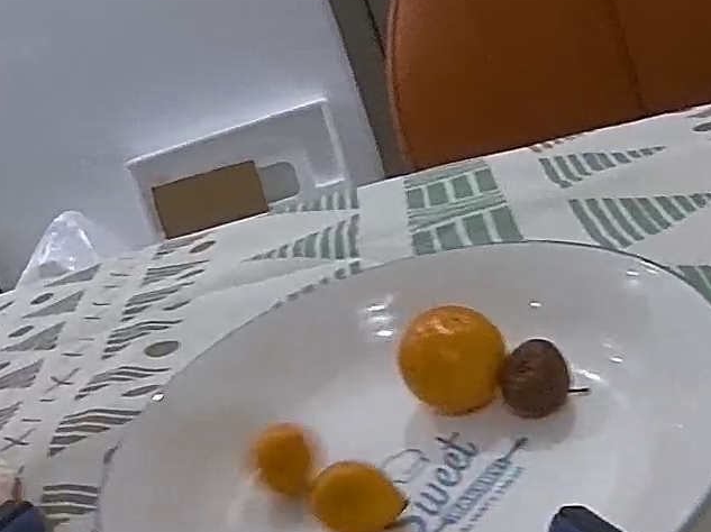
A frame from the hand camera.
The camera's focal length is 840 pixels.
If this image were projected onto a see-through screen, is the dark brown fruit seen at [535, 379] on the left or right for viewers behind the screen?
left
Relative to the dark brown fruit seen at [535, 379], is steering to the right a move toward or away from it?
toward
